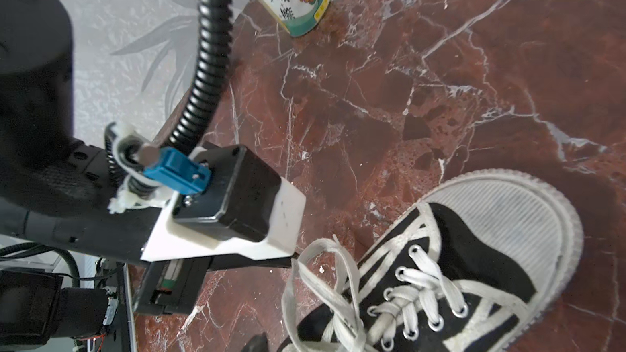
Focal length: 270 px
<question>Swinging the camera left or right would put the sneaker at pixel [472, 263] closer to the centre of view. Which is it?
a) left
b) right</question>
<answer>b)</answer>
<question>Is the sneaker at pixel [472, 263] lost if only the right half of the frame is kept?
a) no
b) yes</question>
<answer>a)</answer>
